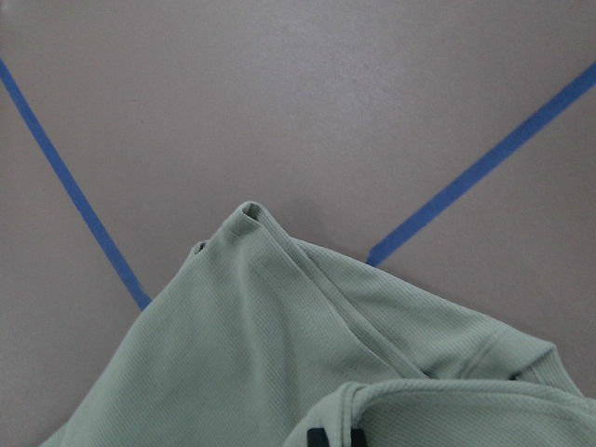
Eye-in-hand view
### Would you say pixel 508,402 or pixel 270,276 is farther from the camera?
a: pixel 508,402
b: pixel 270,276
b

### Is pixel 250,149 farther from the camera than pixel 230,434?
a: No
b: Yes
b

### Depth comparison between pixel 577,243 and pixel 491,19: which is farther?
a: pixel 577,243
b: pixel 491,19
b

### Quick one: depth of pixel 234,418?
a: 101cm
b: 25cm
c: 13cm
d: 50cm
b

